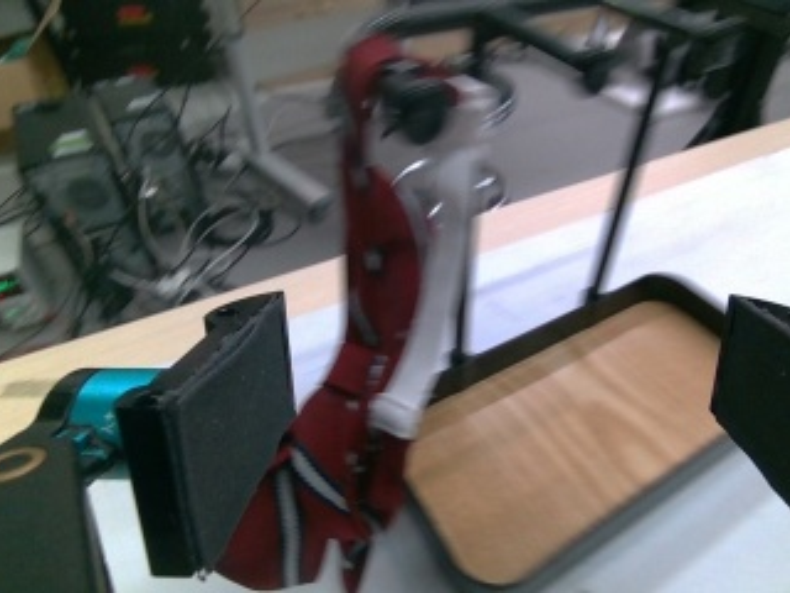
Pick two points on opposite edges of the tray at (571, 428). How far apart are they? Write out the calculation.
True size ≈ 10.4 cm
Edges: (523, 336), (630, 520)
Apparent size = √((630 - 523)² + (520 - 336)²) = 213 px
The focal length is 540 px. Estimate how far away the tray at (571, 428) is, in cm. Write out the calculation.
Distance from the camera = focal length × true size / apparent size = 540 × 10.4 / 213 = 26.4 cm
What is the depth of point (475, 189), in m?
0.155
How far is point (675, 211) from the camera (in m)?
0.423
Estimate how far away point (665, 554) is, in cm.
22.4
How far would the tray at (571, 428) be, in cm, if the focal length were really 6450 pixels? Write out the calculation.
Distance from the camera = focal length × true size / apparent size = 6450 × 10.4 / 213 = 314.9 cm
